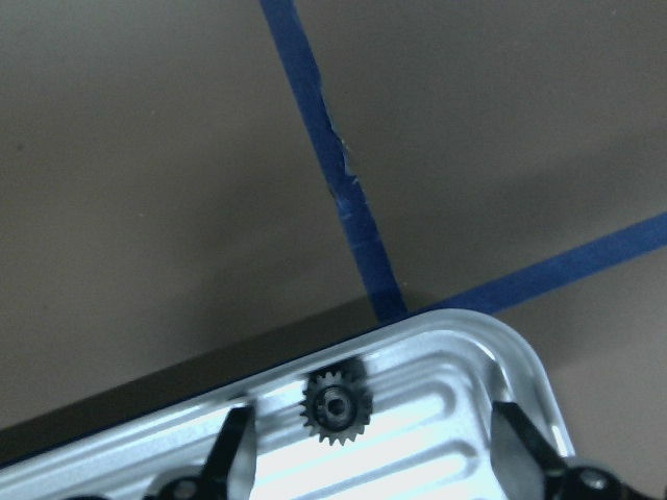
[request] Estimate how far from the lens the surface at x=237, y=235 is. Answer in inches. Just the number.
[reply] 6.1
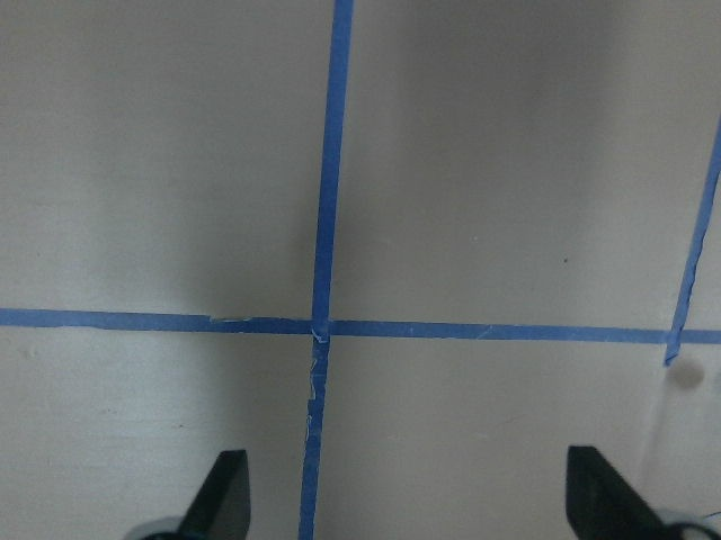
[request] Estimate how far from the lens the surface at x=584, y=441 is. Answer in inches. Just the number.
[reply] 14.4
